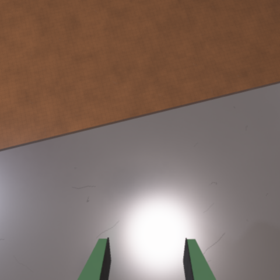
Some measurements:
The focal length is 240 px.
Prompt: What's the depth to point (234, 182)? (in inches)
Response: 5.4

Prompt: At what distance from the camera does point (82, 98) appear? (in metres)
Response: 0.817

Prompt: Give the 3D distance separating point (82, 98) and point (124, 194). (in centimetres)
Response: 72.5

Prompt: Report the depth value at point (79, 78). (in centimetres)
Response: 83.2

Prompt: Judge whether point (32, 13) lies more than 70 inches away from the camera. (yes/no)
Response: no

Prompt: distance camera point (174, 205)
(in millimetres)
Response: 136

